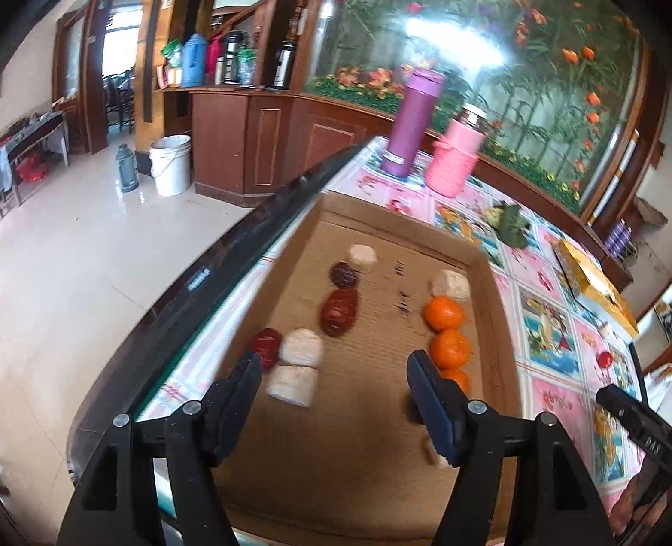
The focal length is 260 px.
In this photo, of the cardboard tray at [371, 459] and the oranges at [444, 313], the more distant one is the oranges.
The dark red dates at [339, 310] is at a depth of 7.4 inches.
The range from the camera to the pale blocks at [301, 348] is 6.0 inches.
From the viewpoint of this photo, the spot at [210, 121] is 47.6 inches away.
Relative to the camera, the spot at [418, 336] sits at a depth of 8.4 inches.
